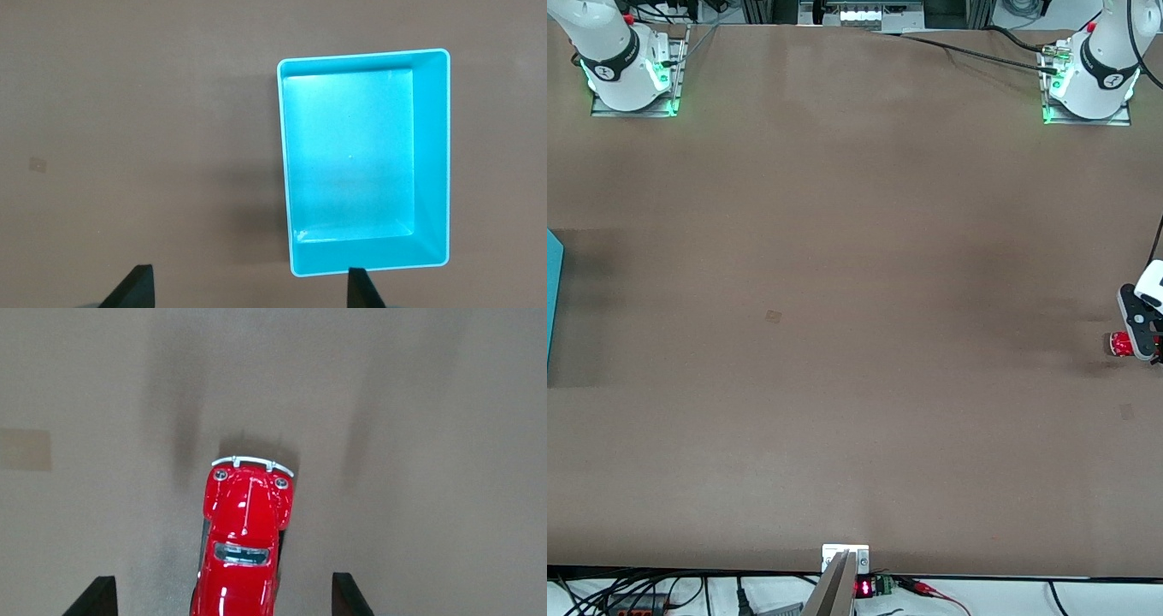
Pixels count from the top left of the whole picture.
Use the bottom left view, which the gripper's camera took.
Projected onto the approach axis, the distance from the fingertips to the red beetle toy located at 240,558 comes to 0.014 m.
